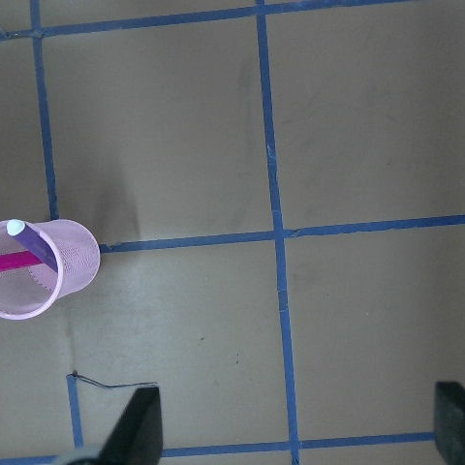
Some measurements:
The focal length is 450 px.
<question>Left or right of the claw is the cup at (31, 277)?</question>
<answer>left</answer>
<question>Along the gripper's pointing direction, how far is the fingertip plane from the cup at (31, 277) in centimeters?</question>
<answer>about 33.5 cm</answer>
